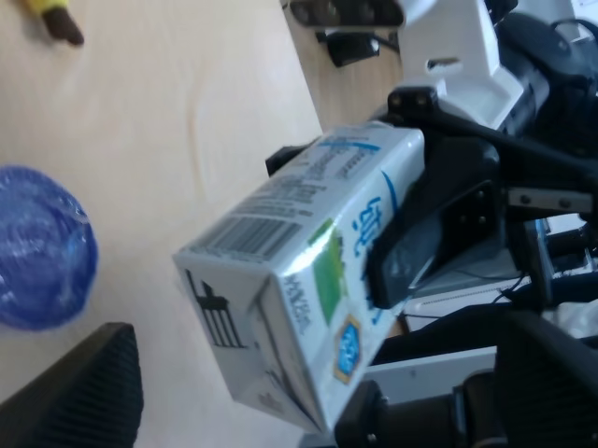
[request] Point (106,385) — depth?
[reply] 10.2 centimetres
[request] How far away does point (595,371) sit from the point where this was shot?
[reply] 9.0 centimetres
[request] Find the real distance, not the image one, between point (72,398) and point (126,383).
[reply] 2.2 centimetres
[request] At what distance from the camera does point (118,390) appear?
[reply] 10.7 centimetres
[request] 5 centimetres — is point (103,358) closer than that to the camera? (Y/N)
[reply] N
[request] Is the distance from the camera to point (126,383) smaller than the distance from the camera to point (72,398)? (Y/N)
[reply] N
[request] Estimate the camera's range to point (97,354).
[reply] 10.1 centimetres
